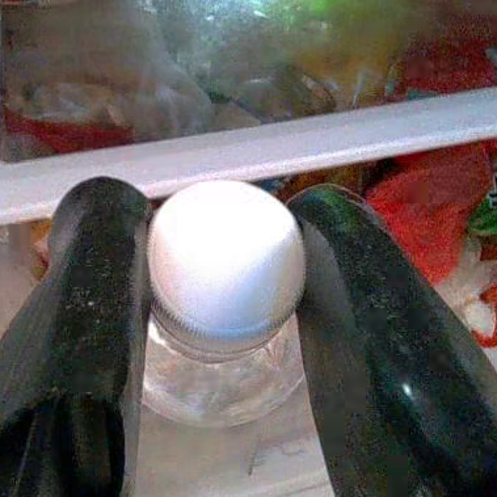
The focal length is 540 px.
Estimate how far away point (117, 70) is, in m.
0.448
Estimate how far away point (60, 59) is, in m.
0.437
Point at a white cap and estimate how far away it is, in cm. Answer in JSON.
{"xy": [224, 241], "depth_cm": 8.6}
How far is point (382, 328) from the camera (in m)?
0.063
